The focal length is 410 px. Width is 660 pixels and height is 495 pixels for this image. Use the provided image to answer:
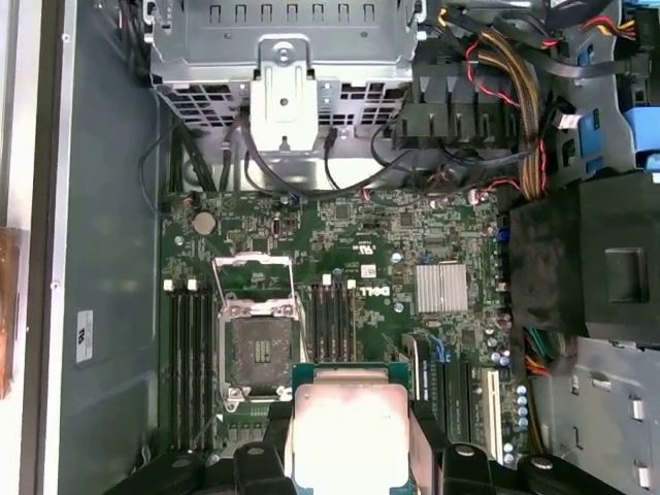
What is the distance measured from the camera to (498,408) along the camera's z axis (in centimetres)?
34.4

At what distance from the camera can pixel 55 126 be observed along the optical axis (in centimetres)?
22.0

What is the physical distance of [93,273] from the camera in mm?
259

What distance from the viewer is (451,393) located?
0.355 m

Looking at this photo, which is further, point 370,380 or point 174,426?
point 174,426

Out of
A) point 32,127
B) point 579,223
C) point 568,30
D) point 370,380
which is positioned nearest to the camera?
point 370,380

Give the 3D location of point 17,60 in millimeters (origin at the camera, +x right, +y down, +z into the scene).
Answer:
(-308, -190, 402)

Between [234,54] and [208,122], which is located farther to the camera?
[208,122]

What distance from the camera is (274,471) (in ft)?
0.311

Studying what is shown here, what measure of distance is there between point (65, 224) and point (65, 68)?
88mm

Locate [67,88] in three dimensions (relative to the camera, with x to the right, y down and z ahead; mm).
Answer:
(-143, -90, 223)

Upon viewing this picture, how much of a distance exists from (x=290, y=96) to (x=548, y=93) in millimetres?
192

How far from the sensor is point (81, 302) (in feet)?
0.811

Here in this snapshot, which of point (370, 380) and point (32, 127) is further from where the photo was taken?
point (32, 127)

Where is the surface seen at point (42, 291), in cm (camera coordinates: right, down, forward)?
(-14.9, 2.1, 21.1)

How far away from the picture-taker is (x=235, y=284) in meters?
0.363

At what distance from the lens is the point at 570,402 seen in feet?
1.017

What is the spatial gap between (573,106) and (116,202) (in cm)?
33.8

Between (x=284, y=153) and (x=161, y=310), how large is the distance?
0.588ft

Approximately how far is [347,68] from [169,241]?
21.1cm

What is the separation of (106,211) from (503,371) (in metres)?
0.340

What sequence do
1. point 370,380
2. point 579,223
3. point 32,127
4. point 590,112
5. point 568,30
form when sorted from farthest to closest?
point 32,127
point 590,112
point 579,223
point 568,30
point 370,380

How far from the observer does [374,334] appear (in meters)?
0.361
